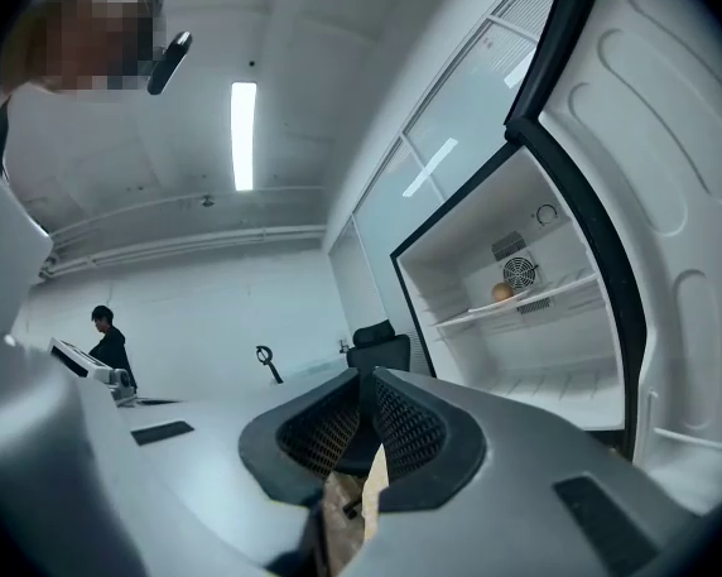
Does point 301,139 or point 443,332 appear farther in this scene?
point 301,139

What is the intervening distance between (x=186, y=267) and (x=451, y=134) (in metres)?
3.641

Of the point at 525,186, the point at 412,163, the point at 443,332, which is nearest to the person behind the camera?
the point at 525,186

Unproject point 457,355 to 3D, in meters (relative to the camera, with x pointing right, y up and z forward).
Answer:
(0.250, -0.177, 0.454)

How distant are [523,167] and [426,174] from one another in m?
1.217

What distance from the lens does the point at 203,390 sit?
1981 millimetres

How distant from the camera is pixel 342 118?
1969 mm

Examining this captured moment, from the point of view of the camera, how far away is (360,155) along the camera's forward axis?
1822mm

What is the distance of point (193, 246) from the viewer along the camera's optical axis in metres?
2.218

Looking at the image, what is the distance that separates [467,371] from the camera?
44.8cm

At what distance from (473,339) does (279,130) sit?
9.942ft

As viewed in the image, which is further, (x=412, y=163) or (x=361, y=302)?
(x=361, y=302)

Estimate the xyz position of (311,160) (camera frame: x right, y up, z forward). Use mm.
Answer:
(-781, 1965, 2548)

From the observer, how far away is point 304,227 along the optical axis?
115.01 inches

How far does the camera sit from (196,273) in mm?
2386

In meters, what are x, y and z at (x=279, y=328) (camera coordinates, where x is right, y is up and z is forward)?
(-1.178, -0.593, 2.631)

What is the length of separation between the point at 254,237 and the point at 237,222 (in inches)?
22.04

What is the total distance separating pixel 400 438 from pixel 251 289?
120.72 inches

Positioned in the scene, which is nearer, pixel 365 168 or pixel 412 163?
pixel 412 163

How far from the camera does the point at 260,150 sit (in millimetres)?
2134

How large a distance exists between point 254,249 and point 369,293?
206.5 cm

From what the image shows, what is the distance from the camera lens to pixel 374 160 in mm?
1651

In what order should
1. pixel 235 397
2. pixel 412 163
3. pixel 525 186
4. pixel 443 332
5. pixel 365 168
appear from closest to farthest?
pixel 525 186
pixel 443 332
pixel 412 163
pixel 365 168
pixel 235 397
